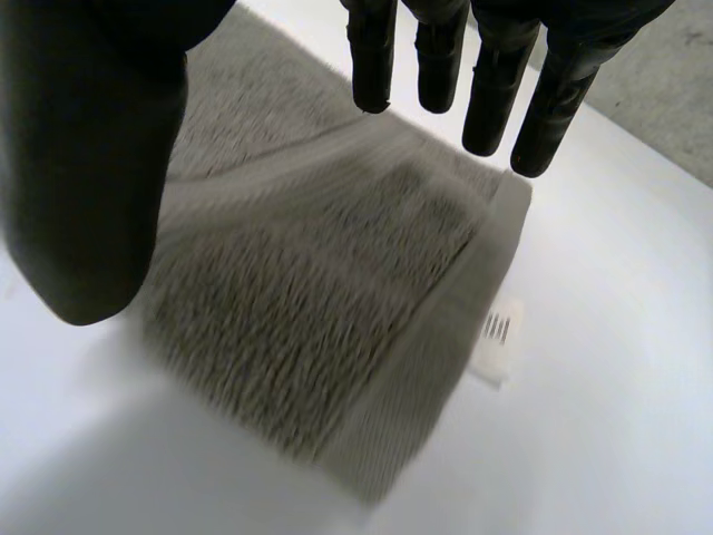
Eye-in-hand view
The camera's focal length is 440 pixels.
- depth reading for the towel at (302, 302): 16 centimetres
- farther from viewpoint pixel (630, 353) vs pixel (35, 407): pixel (630, 353)
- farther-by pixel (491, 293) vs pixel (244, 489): 8 centimetres
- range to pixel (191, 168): 18 centimetres
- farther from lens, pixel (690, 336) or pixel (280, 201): pixel (690, 336)
